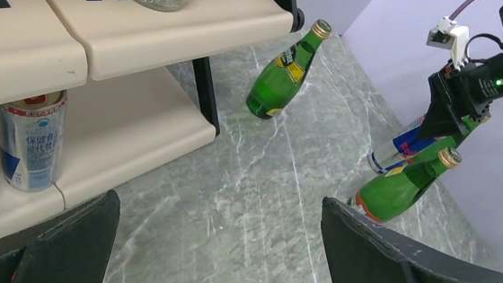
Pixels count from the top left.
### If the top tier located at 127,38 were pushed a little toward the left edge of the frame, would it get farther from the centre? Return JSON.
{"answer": "yes"}

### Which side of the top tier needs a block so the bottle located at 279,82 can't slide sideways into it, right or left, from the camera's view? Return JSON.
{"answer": "right"}

